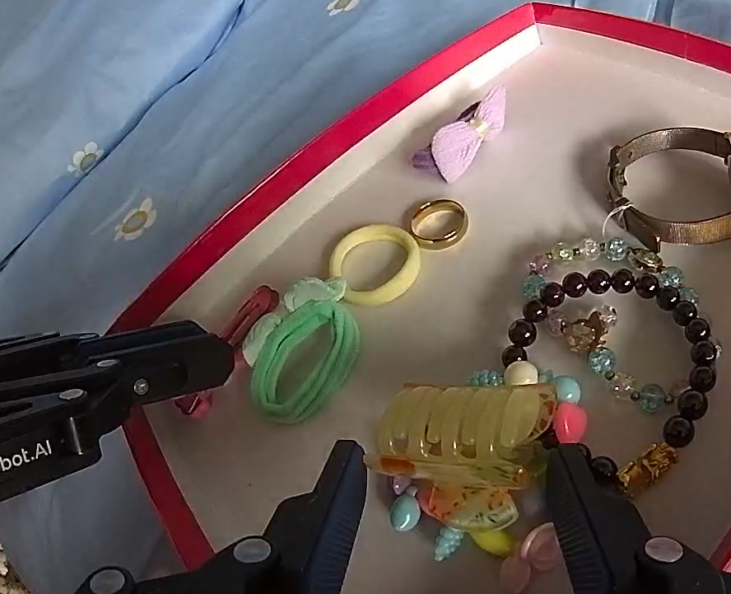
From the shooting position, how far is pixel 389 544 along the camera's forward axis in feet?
0.419

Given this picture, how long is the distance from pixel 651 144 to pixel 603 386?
0.108 m

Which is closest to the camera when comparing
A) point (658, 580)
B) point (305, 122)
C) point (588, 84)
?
point (658, 580)

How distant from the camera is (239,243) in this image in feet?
0.713

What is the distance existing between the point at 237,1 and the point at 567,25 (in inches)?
21.38

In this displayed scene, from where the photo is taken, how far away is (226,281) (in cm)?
22.0

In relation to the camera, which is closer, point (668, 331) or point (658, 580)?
point (658, 580)

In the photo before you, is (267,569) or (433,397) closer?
(267,569)

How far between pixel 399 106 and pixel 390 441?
0.562ft

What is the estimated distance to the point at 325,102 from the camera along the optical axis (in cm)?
33.9

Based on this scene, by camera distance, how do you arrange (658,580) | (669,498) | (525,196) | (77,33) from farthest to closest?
(77,33), (525,196), (669,498), (658,580)

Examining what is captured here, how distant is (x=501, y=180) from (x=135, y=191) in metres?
0.346

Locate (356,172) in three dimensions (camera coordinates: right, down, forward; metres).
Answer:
(-0.005, -0.059, 0.235)

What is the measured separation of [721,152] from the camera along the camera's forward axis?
0.505 ft

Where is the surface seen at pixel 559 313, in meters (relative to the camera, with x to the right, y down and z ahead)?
(0.058, 0.005, 0.143)

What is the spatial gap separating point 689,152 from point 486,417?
148 millimetres

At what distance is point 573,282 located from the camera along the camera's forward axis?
0.144 m

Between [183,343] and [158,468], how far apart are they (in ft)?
0.142

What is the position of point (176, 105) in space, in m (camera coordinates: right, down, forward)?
(-0.222, -0.216, 0.523)

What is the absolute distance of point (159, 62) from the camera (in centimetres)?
56.7

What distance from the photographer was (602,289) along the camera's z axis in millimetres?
141

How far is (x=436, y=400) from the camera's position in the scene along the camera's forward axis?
11.8cm
